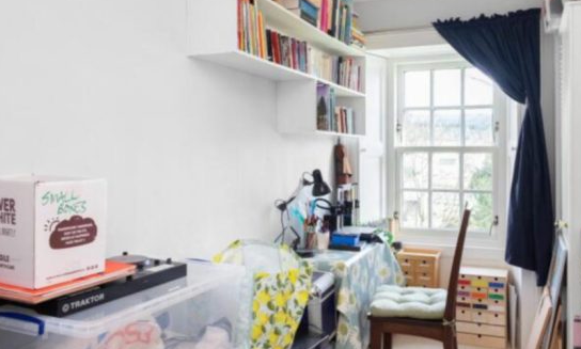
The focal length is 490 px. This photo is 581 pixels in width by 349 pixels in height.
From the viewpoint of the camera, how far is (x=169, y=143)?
219 centimetres

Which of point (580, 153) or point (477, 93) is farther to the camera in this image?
point (477, 93)

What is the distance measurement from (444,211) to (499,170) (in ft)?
1.88

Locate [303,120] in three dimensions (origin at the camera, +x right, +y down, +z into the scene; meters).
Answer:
(0.09, -0.33, 2.98)

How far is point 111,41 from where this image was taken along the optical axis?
190 centimetres

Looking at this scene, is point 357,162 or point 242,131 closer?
point 242,131

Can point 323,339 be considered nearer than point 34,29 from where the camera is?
No

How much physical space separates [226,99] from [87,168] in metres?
0.91

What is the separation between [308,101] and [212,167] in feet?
2.66

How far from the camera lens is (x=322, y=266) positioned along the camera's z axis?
270 centimetres

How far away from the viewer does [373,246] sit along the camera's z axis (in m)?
3.16

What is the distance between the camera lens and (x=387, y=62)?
415 centimetres

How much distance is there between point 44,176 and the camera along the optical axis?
1.65m

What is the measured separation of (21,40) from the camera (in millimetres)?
1607

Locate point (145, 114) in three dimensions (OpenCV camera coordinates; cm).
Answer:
(-57, -24, 206)

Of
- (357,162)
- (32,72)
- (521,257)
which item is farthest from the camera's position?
(357,162)

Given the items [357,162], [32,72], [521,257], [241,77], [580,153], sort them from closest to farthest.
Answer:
[32,72] → [580,153] → [241,77] → [521,257] → [357,162]

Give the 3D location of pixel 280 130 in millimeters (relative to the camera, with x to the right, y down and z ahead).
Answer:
(-52, -270, 3047)

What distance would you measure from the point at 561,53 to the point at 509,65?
424 millimetres

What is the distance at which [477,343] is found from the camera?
3343mm

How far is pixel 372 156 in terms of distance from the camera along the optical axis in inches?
157

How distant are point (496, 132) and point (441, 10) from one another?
3.46ft

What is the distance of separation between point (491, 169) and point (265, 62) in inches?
91.1
